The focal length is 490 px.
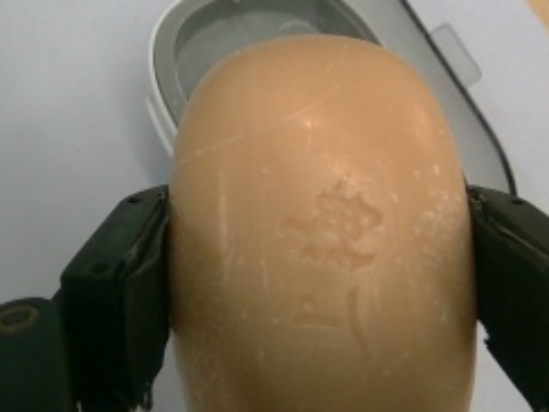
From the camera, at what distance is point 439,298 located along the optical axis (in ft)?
0.244

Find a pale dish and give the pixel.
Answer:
[460,102]

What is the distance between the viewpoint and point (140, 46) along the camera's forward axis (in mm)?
199

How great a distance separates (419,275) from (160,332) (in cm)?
4.3

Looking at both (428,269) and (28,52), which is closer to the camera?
(428,269)

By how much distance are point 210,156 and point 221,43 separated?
103 millimetres

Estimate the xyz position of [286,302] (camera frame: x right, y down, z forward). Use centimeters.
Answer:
(0.2, 1.4, 7.1)

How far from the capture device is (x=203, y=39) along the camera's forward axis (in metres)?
0.162

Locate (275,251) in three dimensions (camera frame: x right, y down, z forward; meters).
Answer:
(0.000, 0.006, 0.071)

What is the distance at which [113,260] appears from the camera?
0.071 m

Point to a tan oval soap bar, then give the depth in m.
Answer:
(320, 251), 0.070 m

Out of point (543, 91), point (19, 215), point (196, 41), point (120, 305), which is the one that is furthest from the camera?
point (543, 91)

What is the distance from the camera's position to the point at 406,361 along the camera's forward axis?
72mm

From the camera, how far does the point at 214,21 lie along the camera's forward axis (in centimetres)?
16.4

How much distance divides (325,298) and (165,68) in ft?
0.332

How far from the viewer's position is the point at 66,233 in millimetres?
183

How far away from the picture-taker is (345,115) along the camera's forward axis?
7.4cm

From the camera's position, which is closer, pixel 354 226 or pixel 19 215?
pixel 354 226

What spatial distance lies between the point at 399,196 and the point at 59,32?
177 millimetres
